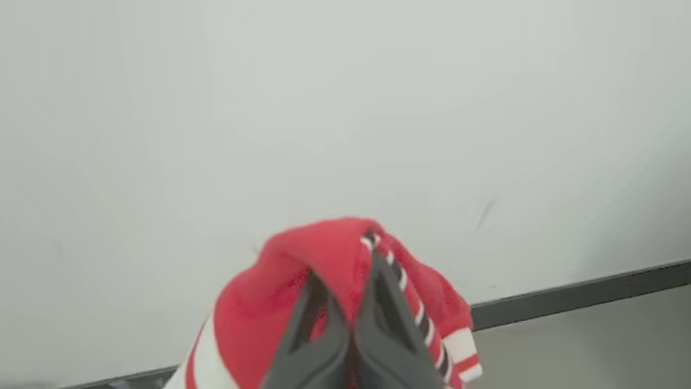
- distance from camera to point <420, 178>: 0.650 m.
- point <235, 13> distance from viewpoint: 0.530 m.
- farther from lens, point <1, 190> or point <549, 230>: Point <549, 230>.
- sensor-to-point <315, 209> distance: 0.644 m.
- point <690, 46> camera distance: 0.627 m.
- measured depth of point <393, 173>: 0.641 m.
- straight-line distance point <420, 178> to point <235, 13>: 0.273 m.
